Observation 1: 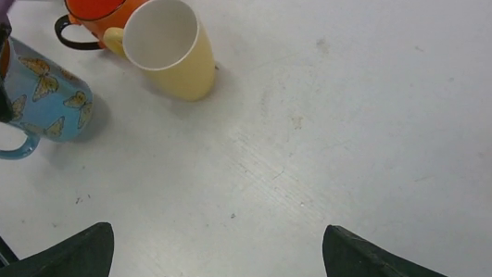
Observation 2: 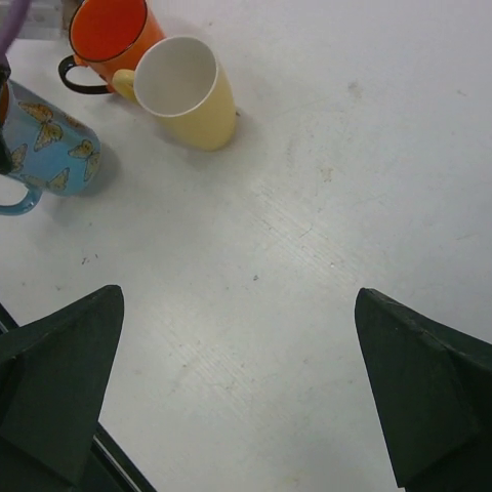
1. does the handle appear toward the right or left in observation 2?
left
